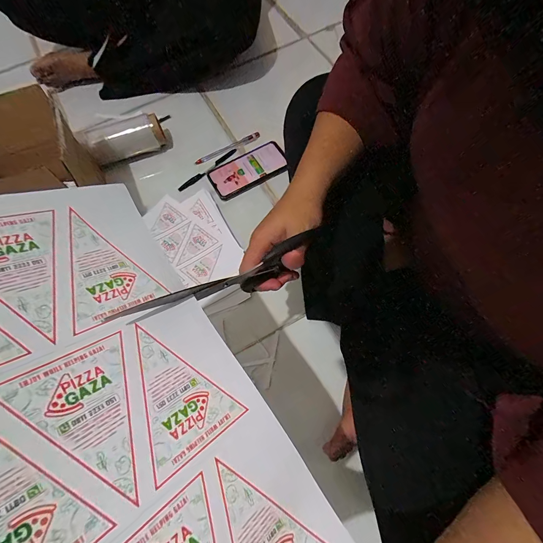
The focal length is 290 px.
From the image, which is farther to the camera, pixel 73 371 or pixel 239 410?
pixel 239 410

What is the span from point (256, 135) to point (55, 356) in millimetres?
601

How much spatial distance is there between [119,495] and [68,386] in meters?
0.06

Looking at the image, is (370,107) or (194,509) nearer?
(194,509)

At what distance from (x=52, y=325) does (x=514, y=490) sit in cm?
32.3

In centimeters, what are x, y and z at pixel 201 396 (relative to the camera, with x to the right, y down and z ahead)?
(-4.3, 7.7, 18.2)

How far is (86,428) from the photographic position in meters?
0.15

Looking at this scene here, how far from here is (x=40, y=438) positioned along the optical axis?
5.43 inches

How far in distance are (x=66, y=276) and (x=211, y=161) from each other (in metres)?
0.50

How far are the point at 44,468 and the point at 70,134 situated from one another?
58.6cm

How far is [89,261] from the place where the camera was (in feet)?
0.63

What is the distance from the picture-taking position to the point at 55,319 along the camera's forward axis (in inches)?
6.50

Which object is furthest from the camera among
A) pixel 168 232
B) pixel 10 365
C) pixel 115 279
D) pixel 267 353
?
pixel 168 232

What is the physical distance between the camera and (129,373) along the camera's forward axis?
0.17 metres

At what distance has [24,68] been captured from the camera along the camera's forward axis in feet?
2.52

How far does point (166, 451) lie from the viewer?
0.16m

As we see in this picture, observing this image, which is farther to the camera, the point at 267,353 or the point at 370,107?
the point at 267,353

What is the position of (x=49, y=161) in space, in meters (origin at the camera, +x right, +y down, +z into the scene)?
(-0.429, -0.212, 0.570)

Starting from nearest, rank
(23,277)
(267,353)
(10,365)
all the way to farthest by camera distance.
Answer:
(10,365)
(23,277)
(267,353)

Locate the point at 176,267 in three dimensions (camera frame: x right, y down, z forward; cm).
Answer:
(-17.1, -0.8, 53.2)

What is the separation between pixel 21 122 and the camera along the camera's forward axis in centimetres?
49.4

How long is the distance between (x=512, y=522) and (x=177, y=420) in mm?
221

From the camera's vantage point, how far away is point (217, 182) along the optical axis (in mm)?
594
